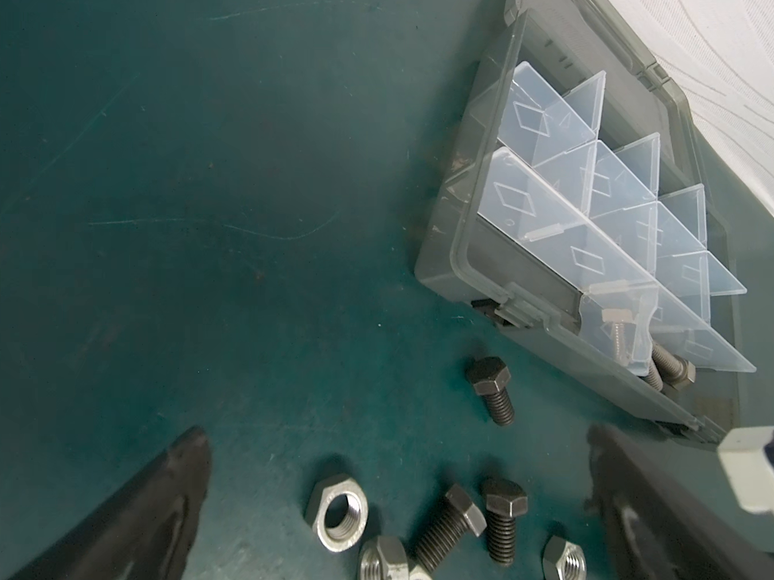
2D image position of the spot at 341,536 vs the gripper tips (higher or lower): lower
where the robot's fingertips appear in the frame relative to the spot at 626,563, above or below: above
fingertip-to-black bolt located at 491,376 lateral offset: right 2 inches
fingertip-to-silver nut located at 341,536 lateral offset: left 1 inch
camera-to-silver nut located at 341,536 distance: 6 inches
